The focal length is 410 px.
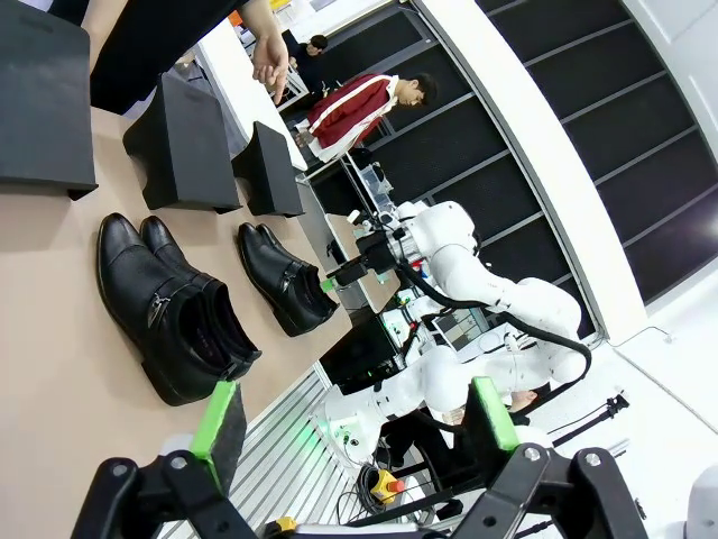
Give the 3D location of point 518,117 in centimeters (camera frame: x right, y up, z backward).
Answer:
(179.3, 176.7, -407.5)

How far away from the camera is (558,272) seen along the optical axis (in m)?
4.432

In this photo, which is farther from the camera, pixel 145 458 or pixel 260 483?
pixel 260 483

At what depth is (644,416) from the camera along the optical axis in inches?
101.62

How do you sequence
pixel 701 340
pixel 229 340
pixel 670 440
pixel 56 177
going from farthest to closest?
1. pixel 701 340
2. pixel 670 440
3. pixel 229 340
4. pixel 56 177

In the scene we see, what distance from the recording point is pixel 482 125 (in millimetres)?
4407

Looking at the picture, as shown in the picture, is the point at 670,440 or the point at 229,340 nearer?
the point at 229,340

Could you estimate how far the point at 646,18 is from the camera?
3.199m

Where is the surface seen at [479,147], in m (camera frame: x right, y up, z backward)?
(1.419, 1.498, -4.468)

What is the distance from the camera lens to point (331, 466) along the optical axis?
3.242ft

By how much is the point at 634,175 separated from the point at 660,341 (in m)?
1.869

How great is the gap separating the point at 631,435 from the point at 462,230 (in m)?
2.905

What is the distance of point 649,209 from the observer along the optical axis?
12.405 ft

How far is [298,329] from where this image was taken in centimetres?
84.1

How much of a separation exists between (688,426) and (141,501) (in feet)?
10.846

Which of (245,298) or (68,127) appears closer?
(68,127)

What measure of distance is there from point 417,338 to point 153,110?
86.00 inches

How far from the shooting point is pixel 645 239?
3843mm

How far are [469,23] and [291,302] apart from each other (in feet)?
15.226

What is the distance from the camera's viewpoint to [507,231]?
14.852 feet

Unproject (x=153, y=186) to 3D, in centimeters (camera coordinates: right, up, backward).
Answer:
(-34.0, 14.7, -60.6)

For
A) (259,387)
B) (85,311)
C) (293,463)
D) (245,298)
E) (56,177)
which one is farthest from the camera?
(293,463)

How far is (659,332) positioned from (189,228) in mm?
4506
